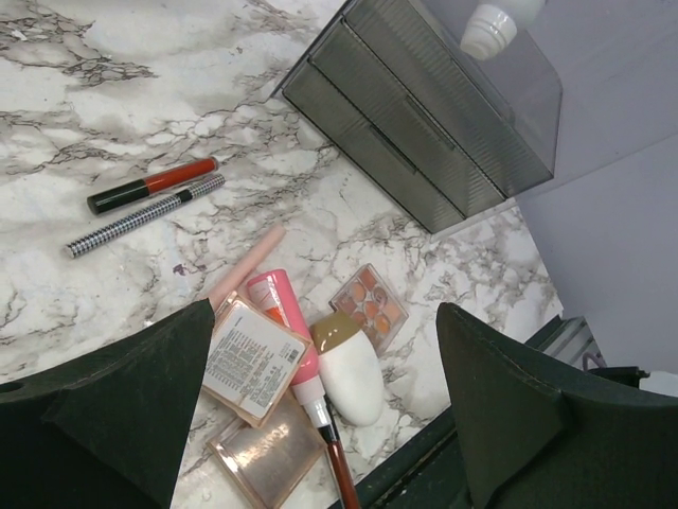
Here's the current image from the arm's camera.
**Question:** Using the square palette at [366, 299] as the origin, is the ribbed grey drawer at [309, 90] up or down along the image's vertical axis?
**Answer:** up

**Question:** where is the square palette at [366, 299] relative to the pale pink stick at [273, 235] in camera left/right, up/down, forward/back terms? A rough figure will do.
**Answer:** right by 0.08 meters, then down by 0.06 meters, then forward by 0.04 meters

